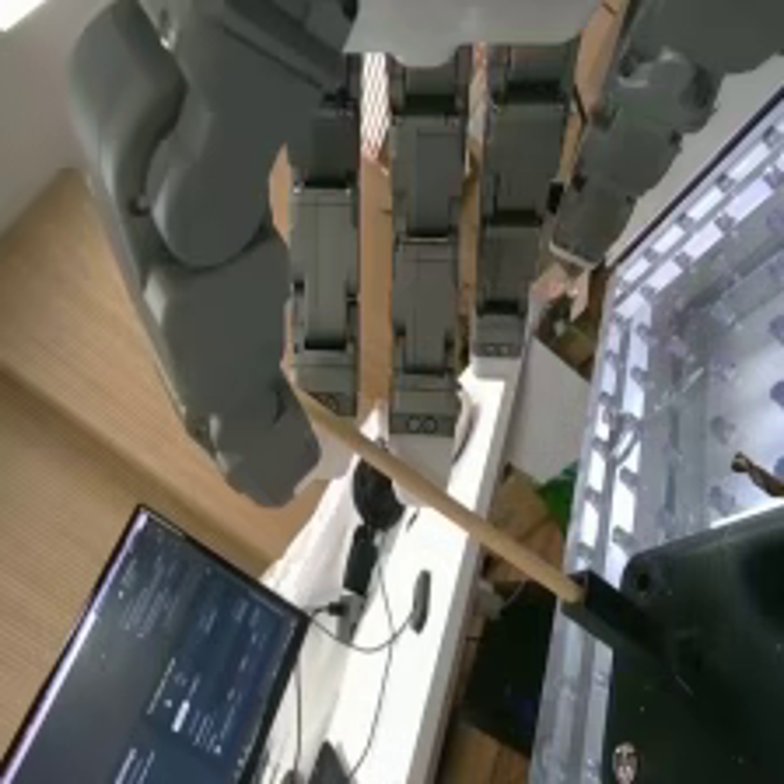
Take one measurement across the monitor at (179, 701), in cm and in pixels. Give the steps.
True size ≈ 32.1 cm
Endpoints: (66, 641), (261, 744)
Size in pixels = √((261 − 66)² + (744 − 641)²) = 221 px
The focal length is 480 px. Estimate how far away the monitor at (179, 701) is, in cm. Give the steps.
Depth = focal length × true size ÷ size in pixels = 480 × 32.1 ÷ 221 = 69.7 cm
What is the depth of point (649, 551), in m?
0.190
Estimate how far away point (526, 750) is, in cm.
72.0
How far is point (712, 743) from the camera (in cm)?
13.9
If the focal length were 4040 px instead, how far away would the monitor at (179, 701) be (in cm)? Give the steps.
Depth = focal length × true size ÷ size in pixels = 4040 × 32.1 ÷ 221 = 586.8 cm
